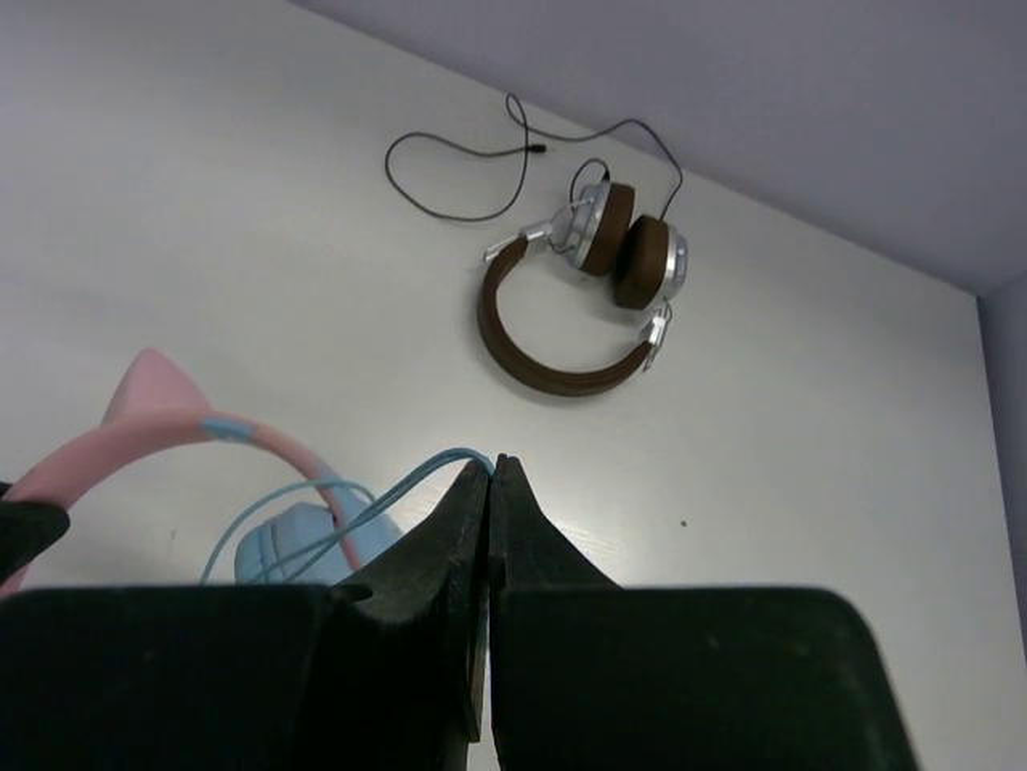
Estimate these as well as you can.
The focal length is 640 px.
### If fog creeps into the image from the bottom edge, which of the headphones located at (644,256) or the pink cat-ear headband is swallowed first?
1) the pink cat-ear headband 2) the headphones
1

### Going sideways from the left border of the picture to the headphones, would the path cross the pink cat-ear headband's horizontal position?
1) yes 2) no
1

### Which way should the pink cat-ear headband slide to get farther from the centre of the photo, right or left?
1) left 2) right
1

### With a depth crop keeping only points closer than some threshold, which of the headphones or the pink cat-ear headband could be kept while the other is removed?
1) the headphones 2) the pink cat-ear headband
2

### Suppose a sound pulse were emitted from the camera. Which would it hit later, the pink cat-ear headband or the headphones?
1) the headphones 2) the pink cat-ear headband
1

